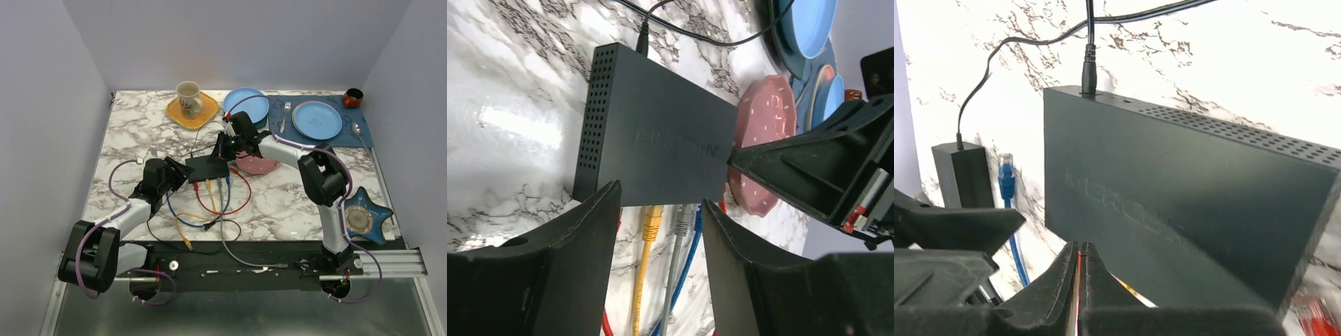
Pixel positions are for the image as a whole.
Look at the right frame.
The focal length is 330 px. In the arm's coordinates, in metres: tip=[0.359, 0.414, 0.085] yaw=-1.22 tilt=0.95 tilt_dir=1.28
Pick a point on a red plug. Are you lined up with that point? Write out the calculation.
Red plug: pixel (1326, 329)
Going straight down, the gripper lands at: (1139, 225)
Error right in the picture ≈ 0.086 m
Error up in the picture ≈ -0.024 m
Picture right, in the arm's axes = (cos(yaw), sin(yaw)) = (cos(-1.22), sin(-1.22)) = (0.344, -0.939)
Picture up, in the arm's axes = (-sin(yaw), cos(yaw)) = (0.939, 0.344)
Move = error right × picture right + error up × picture up = 0.086 × (0.344, -0.939) + (-0.024) × (0.939, 0.344) = (0.007, -0.089) m
New position = tip + move = (0.359, 0.414) + (0.007, -0.089) = (0.366, 0.325) m
Length of the move = √(0.007² + (-0.089)²) = 0.089 m
Lined up (within 0.02 m)? 0.089 ≥ 0.02, so no
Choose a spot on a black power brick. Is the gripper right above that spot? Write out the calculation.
Black power brick: pixel (964, 173)
Going straight down, the gripper lands at: (1139, 225)
Error right in the picture ≈ -0.224 m
Error up in the picture ≈ -0.014 m (measured parallel to the ground, though from here the point appears above the landing spot)
Picture right, in the arm's axes = (cos(yaw), sin(yaw)) = (cos(-1.22), sin(-1.22)) = (0.344, -0.939)
Picture up, in the arm's axes = (-sin(yaw), cos(yaw)) = (0.939, 0.344)
Move = error right × picture right + error up × picture up = -0.224 × (0.344, -0.939) + (-0.014) × (0.939, 0.344) = (-0.090, 0.206) m
New position = tip + move = (0.359, 0.414) + (-0.090, 0.206) = (0.269, 0.620) m
Length of the move = √((-0.090)² + 0.206²) = 0.225 m
Lined up (within 0.02 m)? 0.225 ≥ 0.02, so no
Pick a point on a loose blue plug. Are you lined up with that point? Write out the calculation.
Loose blue plug: pixel (1006, 164)
Going straight down, the gripper lands at: (1139, 225)
Error right in the picture ≈ -0.174 m
Error up in the picture ≈ 0.000 m
Picture right, in the arm's axes = (cos(yaw), sin(yaw)) = (cos(-1.22), sin(-1.22)) = (0.344, -0.939)
Picture up, in the arm's axes = (-sin(yaw), cos(yaw)) = (0.939, 0.344)
Move = error right × picture right + error up × picture up = -0.174 × (0.344, -0.939) + 0.000 × (0.939, 0.344) = (-0.060, 0.163) m
New position = tip + move = (0.359, 0.414) + (-0.060, 0.163) = (0.299, 0.577) m
Length of the move = √((-0.060)² + 0.163²) = 0.174 m
Lined up (within 0.02 m)? 0.174 ≥ 0.02, so no
